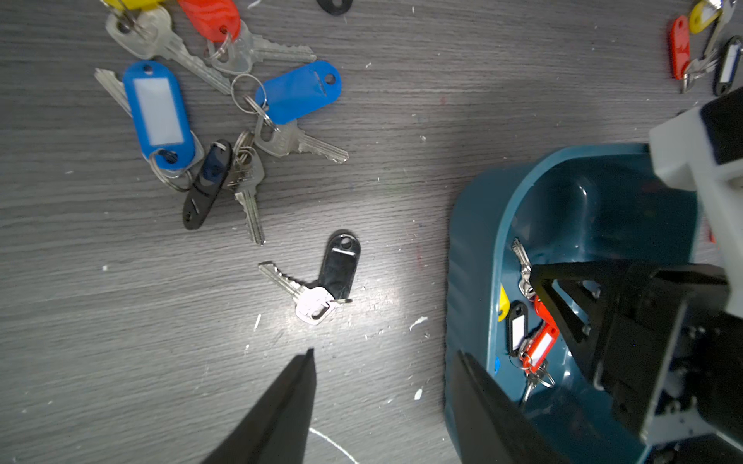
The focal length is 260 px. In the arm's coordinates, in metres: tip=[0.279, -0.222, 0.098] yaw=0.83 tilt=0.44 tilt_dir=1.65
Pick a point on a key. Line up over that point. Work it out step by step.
Key: pixel (158, 42)
Where the gripper would land: (339, 286)
Error right in the picture ≈ -0.086 m
Error up in the picture ≈ 0.126 m
Picture right, in the arm's axes = (cos(yaw), sin(yaw)) = (cos(0.83), sin(0.83)) = (0.675, 0.738)
Picture up, in the arm's axes = (-sin(yaw), cos(yaw)) = (-0.738, 0.675)
Move = error right · picture right + error up · picture up = -0.086 · (0.675, 0.738) + 0.126 · (-0.738, 0.675) = (-0.151, 0.022) m
Goal = tip + move = (0.279, -0.222) + (-0.151, 0.022) = (0.128, -0.200) m
Distance to move = √((-0.151)² + 0.022²) = 0.153 m
Lined up to begin with (within 0.02 m)? 0.153 ≥ 0.02, so no
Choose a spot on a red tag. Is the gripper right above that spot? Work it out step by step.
Red tag: pixel (213, 15)
Where the gripper would land: (339, 286)
Error right in the picture ≈ -0.061 m
Error up in the picture ≈ 0.139 m
Picture right, in the arm's axes = (cos(yaw), sin(yaw)) = (cos(0.83), sin(0.83)) = (0.675, 0.738)
Picture up, in the arm's axes = (-sin(yaw), cos(yaw)) = (-0.738, 0.675)
Move = error right · picture right + error up · picture up = -0.061 · (0.675, 0.738) + 0.139 · (-0.738, 0.675) = (-0.144, 0.049) m
Goal = tip + move = (0.279, -0.222) + (-0.144, 0.049) = (0.135, -0.173) m
Distance to move = √((-0.144)² + 0.049²) = 0.152 m
Lined up (within 0.02 m)? 0.152 ≥ 0.02, so no
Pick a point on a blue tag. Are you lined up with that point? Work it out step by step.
Blue tag: pixel (308, 87)
Where the gripper would land: (339, 286)
Error right in the picture ≈ -0.016 m
Error up in the picture ≈ 0.113 m
Picture right, in the arm's axes = (cos(yaw), sin(yaw)) = (cos(0.83), sin(0.83)) = (0.675, 0.738)
Picture up, in the arm's axes = (-sin(yaw), cos(yaw)) = (-0.738, 0.675)
Move = error right · picture right + error up · picture up = -0.016 · (0.675, 0.738) + 0.113 · (-0.738, 0.675) = (-0.094, 0.064) m
Goal = tip + move = (0.279, -0.222) + (-0.094, 0.064) = (0.185, -0.158) m
Distance to move = √((-0.094)² + 0.064²) = 0.114 m
Lined up (within 0.02 m)? 0.114 ≥ 0.02, so no
